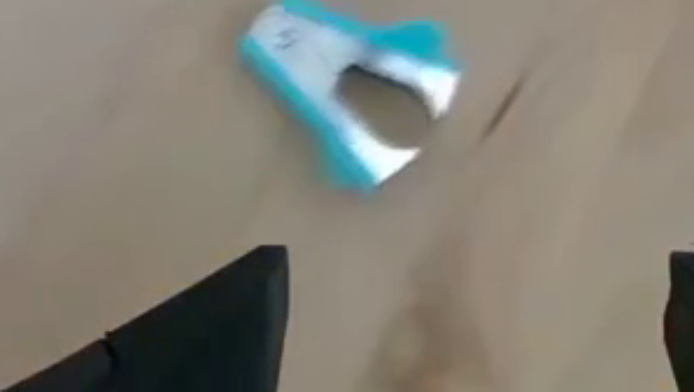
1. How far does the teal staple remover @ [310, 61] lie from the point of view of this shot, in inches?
8 inches
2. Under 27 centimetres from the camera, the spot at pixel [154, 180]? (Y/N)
Y
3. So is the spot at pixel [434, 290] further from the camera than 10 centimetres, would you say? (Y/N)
Y
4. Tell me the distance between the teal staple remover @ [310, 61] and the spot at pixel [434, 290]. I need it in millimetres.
75 millimetres
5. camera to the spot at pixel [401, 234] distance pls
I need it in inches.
9 inches
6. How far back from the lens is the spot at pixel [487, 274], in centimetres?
22 centimetres
